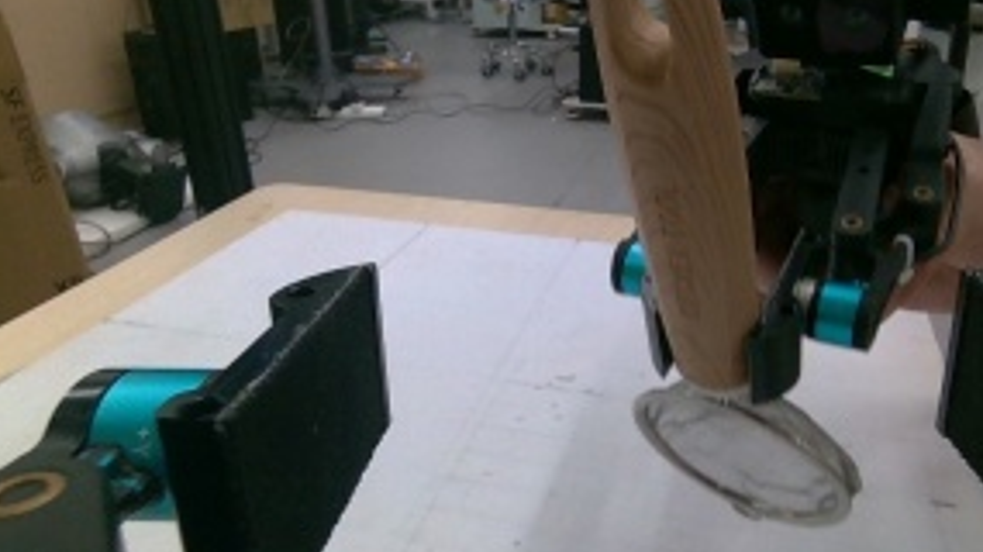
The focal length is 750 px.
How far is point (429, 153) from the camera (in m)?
2.85
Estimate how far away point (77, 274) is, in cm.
176.9
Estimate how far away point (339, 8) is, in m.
3.57
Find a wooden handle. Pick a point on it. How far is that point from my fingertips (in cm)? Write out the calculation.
Where the fingertips would meet: at (654, 322), depth ≈ 11.4 cm
Wooden handle: at (663, 56), depth ≈ 12.7 cm
Forward = object depth - fingertip depth = 12.7 - 11.4 = 1.3 cm
Right of the fingertips ≈ 0.3 cm
Down from the fingertips ≈ -4.4 cm
Distance = sqrt(forward^2 + right^2 + down^2) = sqrt(1.3^2 + 0.3^2 + (-4.4)^2) = 4.6 cm
